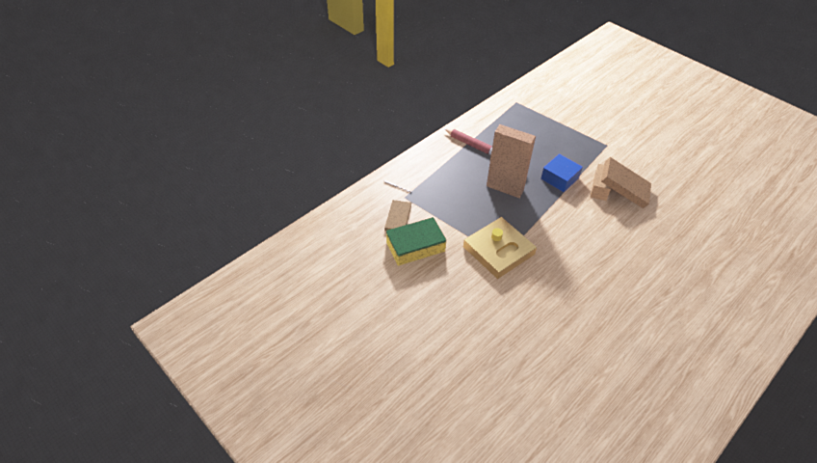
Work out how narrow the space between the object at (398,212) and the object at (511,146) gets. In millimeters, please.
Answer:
161 mm
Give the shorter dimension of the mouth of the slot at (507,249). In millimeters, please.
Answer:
22 mm
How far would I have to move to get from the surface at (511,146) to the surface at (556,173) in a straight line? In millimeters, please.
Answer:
140 mm
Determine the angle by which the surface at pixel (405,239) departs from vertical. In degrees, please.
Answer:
90 degrees
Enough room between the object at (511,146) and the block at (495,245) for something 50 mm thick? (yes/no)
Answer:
Yes
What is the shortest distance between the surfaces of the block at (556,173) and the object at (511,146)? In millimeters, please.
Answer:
52 mm
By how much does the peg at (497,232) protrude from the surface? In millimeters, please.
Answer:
14 mm
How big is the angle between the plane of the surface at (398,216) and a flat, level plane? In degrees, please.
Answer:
0 degrees
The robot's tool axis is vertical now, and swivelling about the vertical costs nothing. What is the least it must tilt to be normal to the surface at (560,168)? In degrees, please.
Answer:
0 degrees
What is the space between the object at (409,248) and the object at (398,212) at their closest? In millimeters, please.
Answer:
6 mm
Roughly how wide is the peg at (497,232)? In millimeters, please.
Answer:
19 mm
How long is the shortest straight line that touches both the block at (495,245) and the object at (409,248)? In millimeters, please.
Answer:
34 mm
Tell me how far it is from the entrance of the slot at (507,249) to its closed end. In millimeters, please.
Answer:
8 mm
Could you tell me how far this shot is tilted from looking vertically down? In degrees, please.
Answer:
41 degrees
